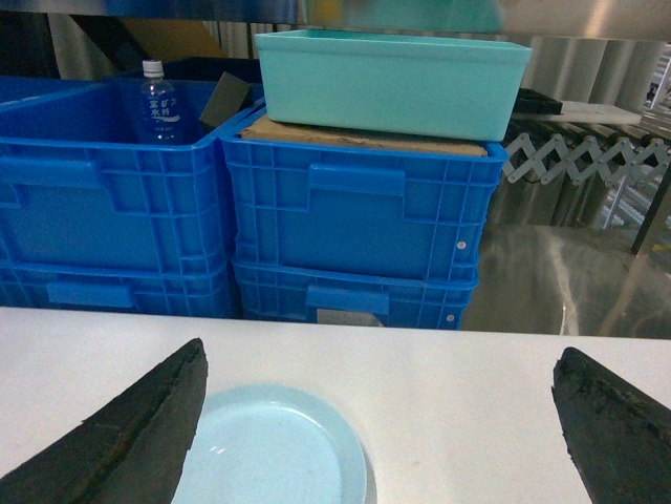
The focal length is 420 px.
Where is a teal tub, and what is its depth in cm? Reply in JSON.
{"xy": [390, 79], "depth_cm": 48.2}
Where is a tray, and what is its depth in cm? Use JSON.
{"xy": [275, 453], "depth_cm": 35.7}
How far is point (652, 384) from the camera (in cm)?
44.0
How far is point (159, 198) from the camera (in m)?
0.453
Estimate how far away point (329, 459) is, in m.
0.354
